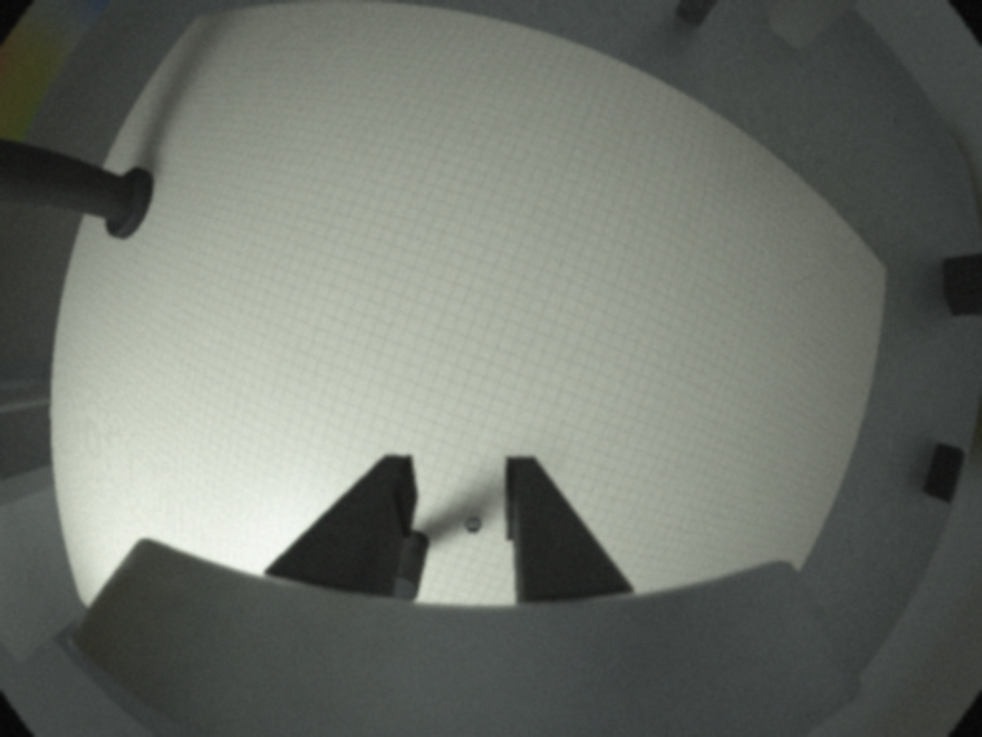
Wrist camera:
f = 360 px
Which is closest to the pincers, pixel <169, 528> or the cylinder? the cylinder
How far would the fingers have to move in a straight line to touch pixel <559, 279>? 211 mm
how far ahead of the gripper tips is pixel <455, 215> along its axis 213 mm
What left-right shift would put the TCP in line with pixel <455, 215>? 19 mm to the left
